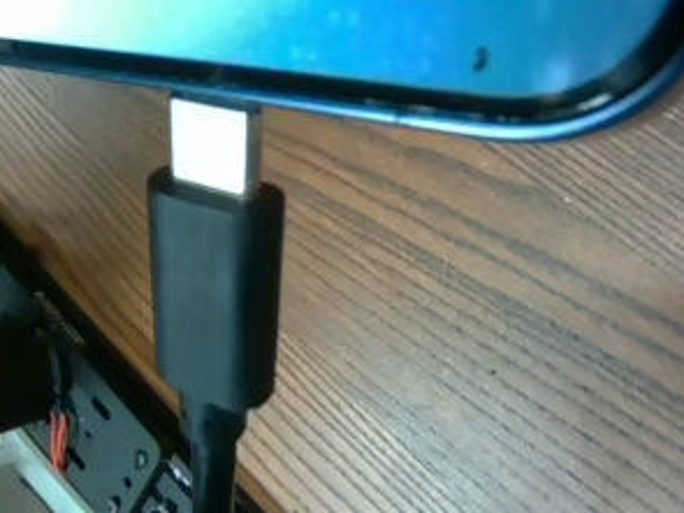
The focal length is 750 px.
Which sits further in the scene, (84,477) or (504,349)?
(84,477)

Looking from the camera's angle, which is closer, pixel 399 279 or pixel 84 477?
pixel 399 279

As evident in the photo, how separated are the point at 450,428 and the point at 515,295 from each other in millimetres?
62

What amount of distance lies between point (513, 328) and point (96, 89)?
9.80 inches

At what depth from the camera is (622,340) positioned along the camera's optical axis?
0.28 m

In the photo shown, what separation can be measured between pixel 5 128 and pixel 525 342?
1.075ft

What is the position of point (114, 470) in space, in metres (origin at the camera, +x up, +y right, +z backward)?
(-0.114, -0.121, -0.385)

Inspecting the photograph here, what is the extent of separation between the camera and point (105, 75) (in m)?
0.06

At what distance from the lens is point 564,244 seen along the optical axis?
0.28 metres

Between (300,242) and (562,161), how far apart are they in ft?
0.38

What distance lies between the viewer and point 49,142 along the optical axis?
420 mm

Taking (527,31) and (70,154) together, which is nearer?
(527,31)

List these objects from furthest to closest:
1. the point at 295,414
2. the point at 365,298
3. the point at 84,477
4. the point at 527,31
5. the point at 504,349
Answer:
the point at 84,477
the point at 295,414
the point at 365,298
the point at 504,349
the point at 527,31

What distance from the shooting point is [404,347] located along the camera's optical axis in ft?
1.06

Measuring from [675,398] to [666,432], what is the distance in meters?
0.01

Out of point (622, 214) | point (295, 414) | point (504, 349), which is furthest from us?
point (295, 414)

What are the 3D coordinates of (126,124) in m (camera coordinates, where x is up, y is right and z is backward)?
(0.070, -0.114, -0.387)

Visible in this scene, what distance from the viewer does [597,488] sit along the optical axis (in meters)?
0.29

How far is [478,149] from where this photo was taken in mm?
297

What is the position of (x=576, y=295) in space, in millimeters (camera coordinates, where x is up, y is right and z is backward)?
(-14, 82, -286)

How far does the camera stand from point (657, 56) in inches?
1.59

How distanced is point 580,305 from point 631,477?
0.06 meters

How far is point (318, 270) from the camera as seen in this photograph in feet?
1.11
